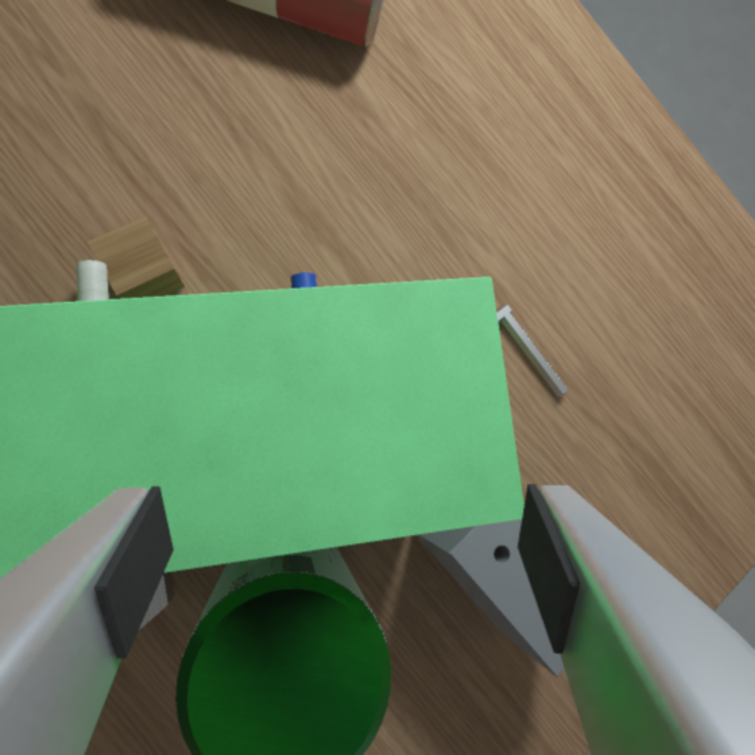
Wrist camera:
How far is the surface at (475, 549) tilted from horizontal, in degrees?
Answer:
0 deg
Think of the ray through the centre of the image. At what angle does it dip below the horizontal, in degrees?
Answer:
77 deg
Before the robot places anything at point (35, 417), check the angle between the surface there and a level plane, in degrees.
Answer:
0 deg
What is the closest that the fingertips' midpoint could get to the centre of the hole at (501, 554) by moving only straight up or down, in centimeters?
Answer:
8.9 cm
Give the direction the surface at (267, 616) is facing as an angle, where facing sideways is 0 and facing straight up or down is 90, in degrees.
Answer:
90 deg
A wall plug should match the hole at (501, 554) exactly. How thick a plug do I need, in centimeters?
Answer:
0.8 cm
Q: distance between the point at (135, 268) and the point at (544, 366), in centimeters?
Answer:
22.7 cm
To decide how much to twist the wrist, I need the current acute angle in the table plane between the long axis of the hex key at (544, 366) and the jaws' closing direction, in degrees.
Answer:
53 deg
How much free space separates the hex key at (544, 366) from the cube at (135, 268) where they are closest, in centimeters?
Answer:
16.3 cm
